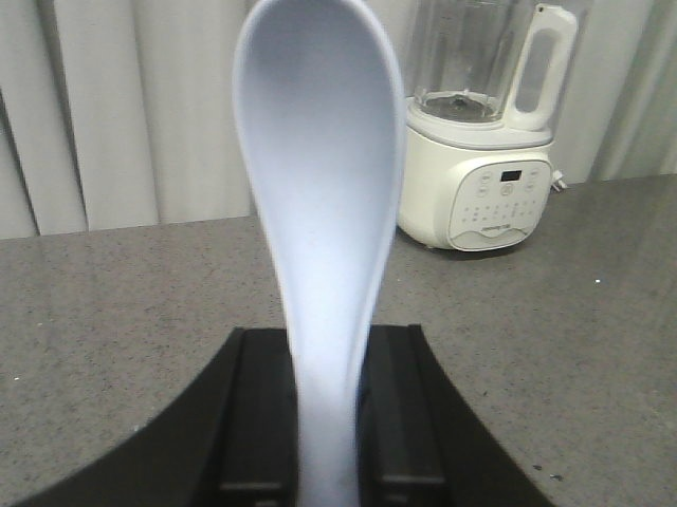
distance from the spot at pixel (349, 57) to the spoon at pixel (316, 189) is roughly 0.03 m
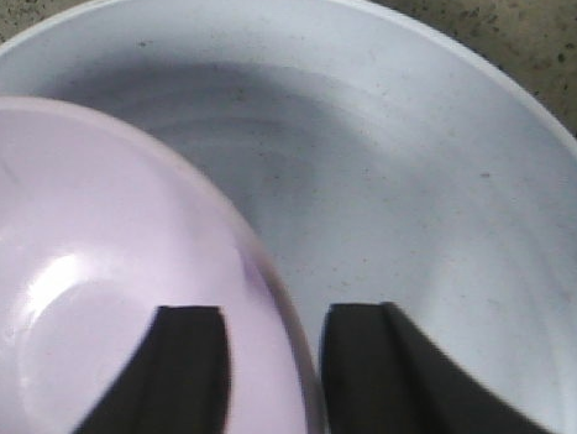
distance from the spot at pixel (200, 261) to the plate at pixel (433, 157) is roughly 0.07 m
